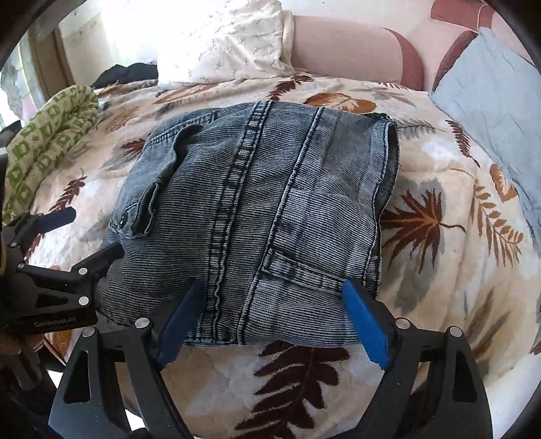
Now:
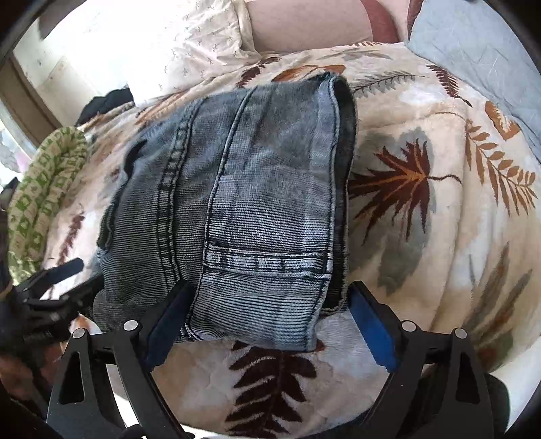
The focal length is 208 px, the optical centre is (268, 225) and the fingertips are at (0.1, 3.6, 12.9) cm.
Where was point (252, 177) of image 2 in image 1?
[325, 201]
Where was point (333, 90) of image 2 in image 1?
[387, 133]
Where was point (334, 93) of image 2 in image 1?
[387, 136]
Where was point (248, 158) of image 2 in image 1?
[317, 178]
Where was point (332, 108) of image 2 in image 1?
[383, 149]
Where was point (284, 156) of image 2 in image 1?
[344, 184]
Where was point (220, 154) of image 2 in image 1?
[291, 166]
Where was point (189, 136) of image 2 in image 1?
[258, 138]
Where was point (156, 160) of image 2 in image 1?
[221, 152]
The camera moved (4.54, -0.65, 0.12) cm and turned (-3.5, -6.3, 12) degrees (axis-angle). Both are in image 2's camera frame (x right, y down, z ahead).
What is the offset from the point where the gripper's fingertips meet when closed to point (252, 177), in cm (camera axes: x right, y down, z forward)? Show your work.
In image 1: (325, 201)
Lens distortion: small
Corrected for the turn = (325, 201) rotated by (3.5, 6.3, -12) degrees = (343, 173)
Parallax in x = 343 - 252 = 91 px
Pixels from centre = 343 - 268 = 75 px
Depth = (focal length * move right - pixels from centre * move ahead) / parallax = (208 * 4.54 - 75 * 0.12) / 91 = (944.32 - 9) / 91 = 935.32 / 91 = 10.3 cm
Right of the camera = (x - centre x) * depth / focal length = (252 - 268) * 10.3 / 208 = -0.8 cm
Down from the camera = (y - centre y) * depth / focal length = (177 - 225) * 10.3 / 208 = -2.4 cm
From the fingertips = (right, down, depth) - fingertips = (-0.8, -2.4, 10.3) - (0.1, 3.6, 12.9) = (-0.9, -6.0, -2.6) cm
If I closed now, would that point be between the fingertips? no
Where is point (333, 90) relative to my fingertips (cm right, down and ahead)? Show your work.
In image 1: (387, 133)
Lens distortion: too large to triangulate
Estimated depth ~ 12.3 cm
Right of the camera ~ 4.8 cm
Down from the camera ~ -9.9 cm
From the fingertips = (right, down, depth) - fingertips = (4.8, -9.9, 12.3) - (0.1, 3.6, 12.9) = (4.7, -13.5, -0.6) cm
If I closed now, would that point be between the fingertips? no
